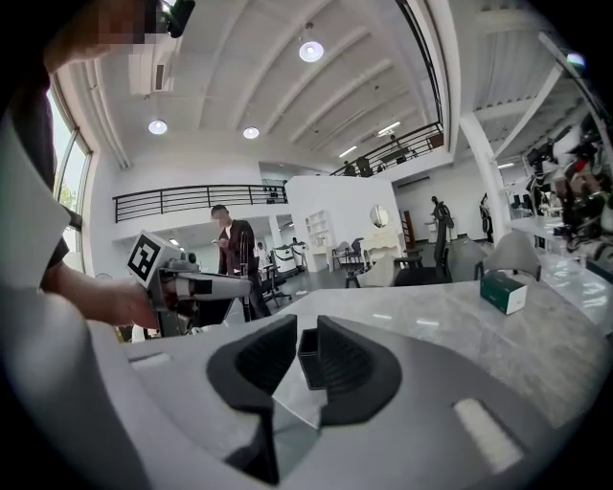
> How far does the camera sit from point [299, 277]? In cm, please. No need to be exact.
~455 centimeters
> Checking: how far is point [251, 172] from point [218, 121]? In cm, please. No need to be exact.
~247 centimeters
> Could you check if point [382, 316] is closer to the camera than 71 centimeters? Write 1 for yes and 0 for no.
1
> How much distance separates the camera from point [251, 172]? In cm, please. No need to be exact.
~518 centimeters
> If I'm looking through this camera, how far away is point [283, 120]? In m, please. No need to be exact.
~4.89 meters
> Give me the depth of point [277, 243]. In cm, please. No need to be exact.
~548 centimeters
